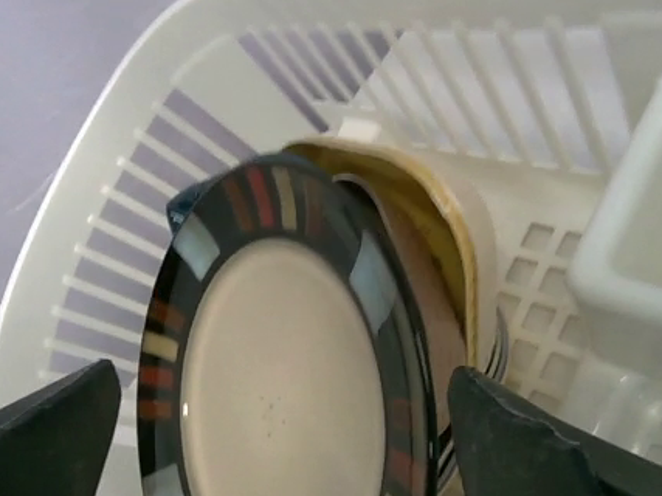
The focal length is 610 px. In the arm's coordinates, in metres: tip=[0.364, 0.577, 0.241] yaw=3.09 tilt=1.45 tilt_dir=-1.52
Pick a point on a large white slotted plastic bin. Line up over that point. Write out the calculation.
Large white slotted plastic bin: at (608, 79)
Where the gripper would land: (411, 447)
Error right in the image: about 0.086 m
Error up in the image: about 0.143 m
Image right, in the arm's axes = (cos(yaw), sin(yaw)) = (cos(3.09), sin(3.09)) = (-0.999, 0.052)
Image up, in the arm's axes = (-sin(yaw), cos(yaw)) = (-0.052, -0.999)
Move = error right * image right + error up * image up = 0.086 * (-0.999, 0.052) + 0.143 * (-0.052, -0.999) = (-0.093, -0.138) m
New position = tip + move = (0.364, 0.577) + (-0.093, -0.138) = (0.271, 0.439) m
Distance to move = sqrt((-0.093)^2 + (-0.138)^2) = 0.166 m
Lined up already (within 0.02 m)? 0.166 >= 0.02, so no
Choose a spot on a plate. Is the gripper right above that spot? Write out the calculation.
Plate: at (287, 442)
Where the gripper would land: (411, 447)
Error right in the image: about -0.074 m
Error up in the image: about 0.023 m
Image right, in the arm's axes = (cos(yaw), sin(yaw)) = (cos(3.09), sin(3.09)) = (-0.999, 0.052)
Image up, in the arm's axes = (-sin(yaw), cos(yaw)) = (-0.052, -0.999)
Move = error right * image right + error up * image up = -0.074 * (-0.999, 0.052) + 0.023 * (-0.052, -0.999) = (0.073, -0.027) m
New position = tip + move = (0.364, 0.577) + (0.073, -0.027) = (0.437, 0.550) m
Distance to move = sqrt(0.073^2 + (-0.027)^2) = 0.078 m
Lined up (within 0.02 m)? 0.078 >= 0.02, so no
